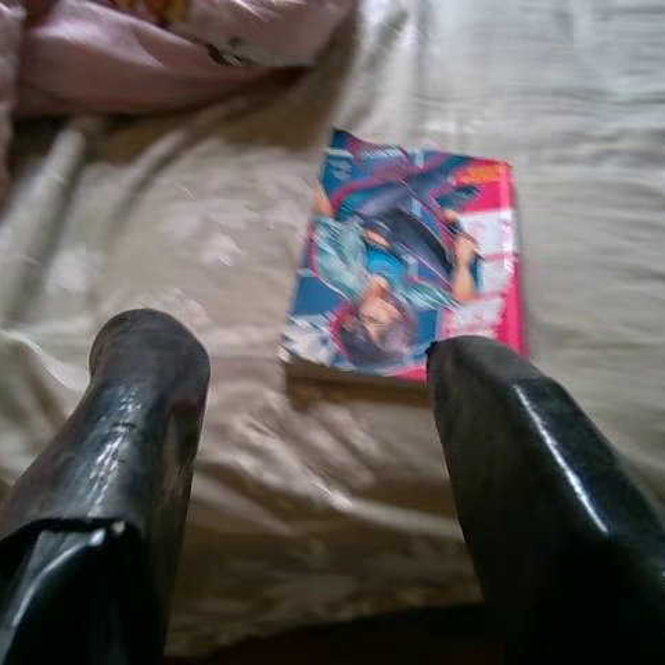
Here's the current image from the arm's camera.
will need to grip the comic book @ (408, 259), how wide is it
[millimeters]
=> 140 mm
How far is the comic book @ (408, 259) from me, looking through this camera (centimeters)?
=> 36.1 cm
